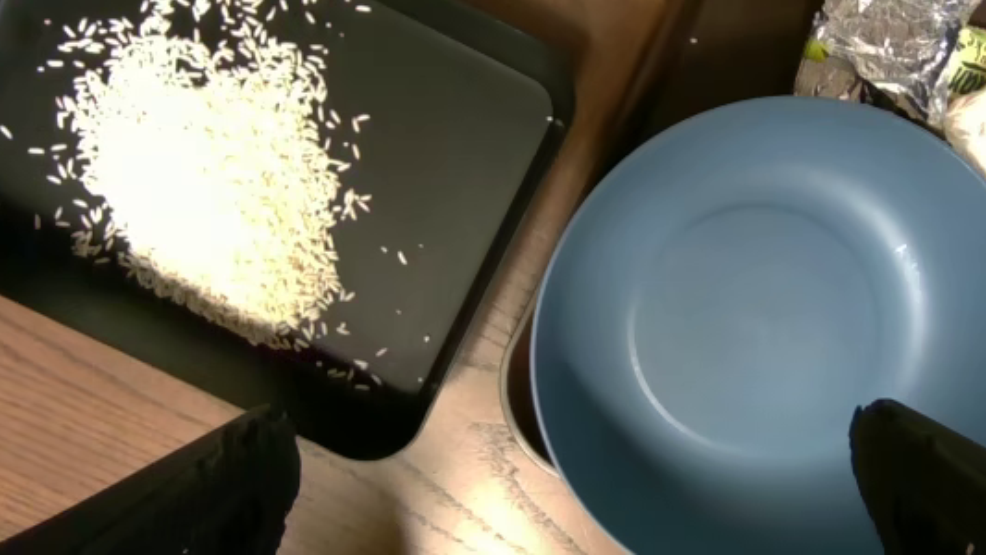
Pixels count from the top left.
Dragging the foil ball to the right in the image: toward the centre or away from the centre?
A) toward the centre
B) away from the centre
B) away from the centre
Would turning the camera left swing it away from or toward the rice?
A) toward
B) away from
A) toward
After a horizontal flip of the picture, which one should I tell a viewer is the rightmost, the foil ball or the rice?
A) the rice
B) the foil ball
A) the rice
